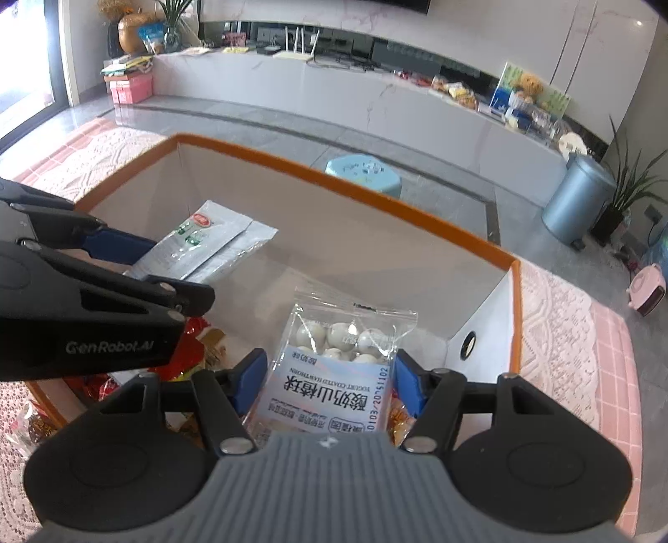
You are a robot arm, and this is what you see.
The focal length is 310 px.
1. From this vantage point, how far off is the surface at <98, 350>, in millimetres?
69
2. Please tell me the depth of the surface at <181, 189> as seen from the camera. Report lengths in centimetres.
26.2
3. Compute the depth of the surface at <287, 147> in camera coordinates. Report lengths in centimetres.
125.4
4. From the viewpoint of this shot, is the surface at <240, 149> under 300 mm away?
Yes.
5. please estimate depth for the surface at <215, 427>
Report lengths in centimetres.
6.2
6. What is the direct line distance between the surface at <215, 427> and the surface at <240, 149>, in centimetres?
20.8
